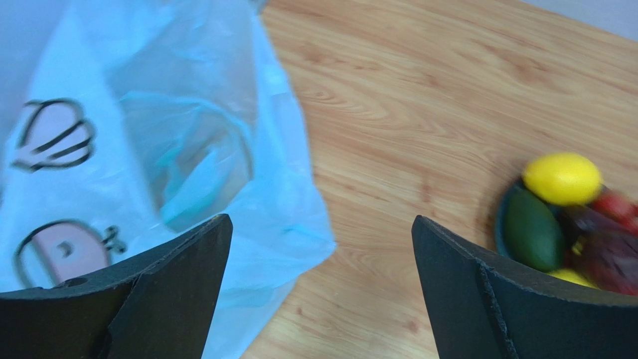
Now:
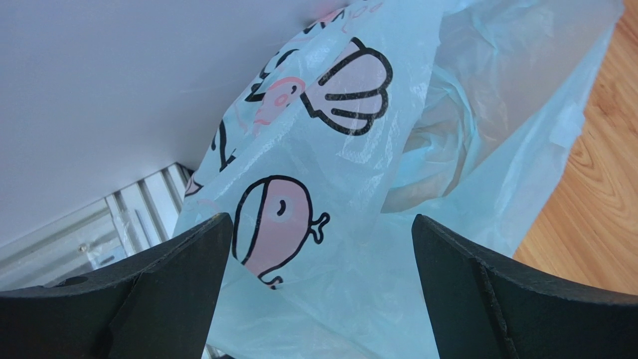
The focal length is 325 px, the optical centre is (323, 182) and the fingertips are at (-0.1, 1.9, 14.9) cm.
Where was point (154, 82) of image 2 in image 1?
out of view
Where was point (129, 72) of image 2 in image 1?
out of view
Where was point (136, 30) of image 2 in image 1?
out of view
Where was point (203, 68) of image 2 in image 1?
out of view
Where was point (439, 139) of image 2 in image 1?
[217, 144]
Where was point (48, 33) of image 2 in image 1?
out of view
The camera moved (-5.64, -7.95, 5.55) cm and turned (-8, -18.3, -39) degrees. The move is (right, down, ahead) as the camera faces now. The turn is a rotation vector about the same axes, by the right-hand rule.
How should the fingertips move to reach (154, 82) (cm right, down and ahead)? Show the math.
In image 1: out of view, so can't triangulate
Estimated depth ≈ 24.3 cm
Right of the camera ≈ -12.8 cm
Down from the camera ≈ -7.6 cm
From the fingertips = (right, down, depth) - fingertips = (-12.8, -7.6, 24.3) - (-0.1, 1.9, 14.9) = (-12.7, -9.5, 9.4) cm
Would closing now pinch that exact spot? no
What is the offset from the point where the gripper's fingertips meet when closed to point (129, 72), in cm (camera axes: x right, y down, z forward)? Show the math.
In image 1: out of view, so can't triangulate
Estimated depth ≈ 22.4 cm
Right of the camera ≈ -13.5 cm
Down from the camera ≈ -7.7 cm
From the fingertips = (right, down, depth) - fingertips = (-13.5, -7.7, 22.4) - (-0.1, 1.9, 14.9) = (-13.4, -9.6, 7.5) cm
Would closing now pinch that exact spot? no
